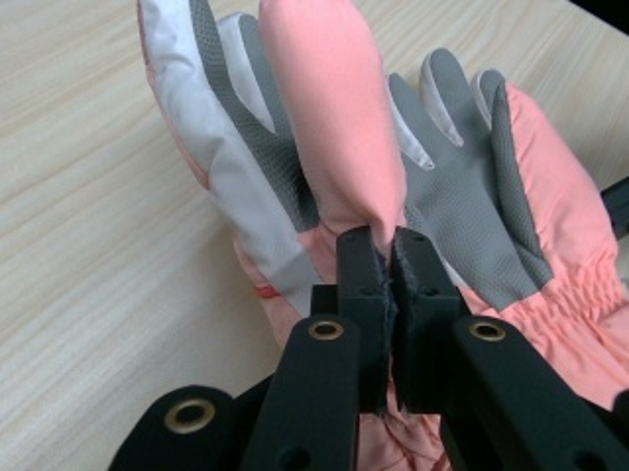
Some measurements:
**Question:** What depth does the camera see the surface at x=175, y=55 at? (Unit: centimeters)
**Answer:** About 12.3 cm

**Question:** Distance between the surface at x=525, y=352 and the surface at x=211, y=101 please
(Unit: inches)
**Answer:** About 4.2 in

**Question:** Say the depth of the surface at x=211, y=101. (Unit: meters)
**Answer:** About 0.127 m

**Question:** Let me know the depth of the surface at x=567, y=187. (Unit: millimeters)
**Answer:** About 191 mm

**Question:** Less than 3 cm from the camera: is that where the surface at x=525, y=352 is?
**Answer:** No

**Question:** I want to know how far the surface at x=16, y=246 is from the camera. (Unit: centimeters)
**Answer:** About 19.1 cm

